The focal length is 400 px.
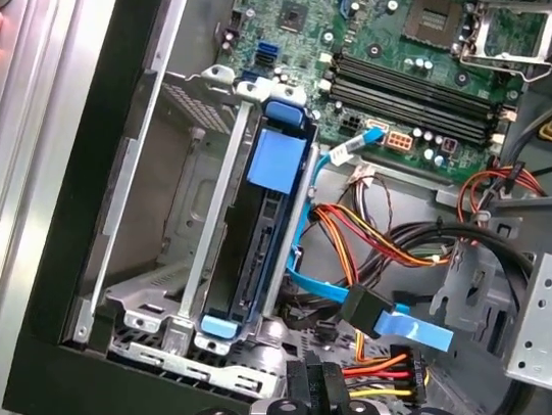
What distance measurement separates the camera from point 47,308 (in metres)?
0.18

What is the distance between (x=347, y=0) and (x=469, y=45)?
0.10 m

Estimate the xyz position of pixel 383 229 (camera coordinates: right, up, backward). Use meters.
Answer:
(0.090, -0.019, -0.337)

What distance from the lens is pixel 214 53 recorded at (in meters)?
0.33

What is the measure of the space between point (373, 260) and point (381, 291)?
0.08 m

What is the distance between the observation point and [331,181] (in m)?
0.34

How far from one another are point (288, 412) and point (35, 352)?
130mm

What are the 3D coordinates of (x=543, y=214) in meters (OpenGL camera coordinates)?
(0.168, -0.004, -0.246)

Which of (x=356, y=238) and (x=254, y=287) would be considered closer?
(x=254, y=287)

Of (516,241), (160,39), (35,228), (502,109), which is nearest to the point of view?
(160,39)

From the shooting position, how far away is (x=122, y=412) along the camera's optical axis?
0.580 feet

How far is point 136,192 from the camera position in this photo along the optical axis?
0.26m

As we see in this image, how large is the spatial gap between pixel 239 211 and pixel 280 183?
2.4cm

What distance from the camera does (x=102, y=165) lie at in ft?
0.58

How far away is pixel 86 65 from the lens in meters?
0.36

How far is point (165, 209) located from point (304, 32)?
0.18 m

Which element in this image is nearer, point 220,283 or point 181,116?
point 220,283

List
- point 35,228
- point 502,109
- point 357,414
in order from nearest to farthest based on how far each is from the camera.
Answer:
point 357,414 < point 502,109 < point 35,228

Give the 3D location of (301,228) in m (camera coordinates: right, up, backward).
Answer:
(0.017, -0.014, -0.264)

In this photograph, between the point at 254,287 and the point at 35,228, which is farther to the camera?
the point at 35,228

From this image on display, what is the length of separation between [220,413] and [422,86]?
29.6cm

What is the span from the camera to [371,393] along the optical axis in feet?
0.53

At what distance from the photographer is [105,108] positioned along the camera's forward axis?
17.9 centimetres
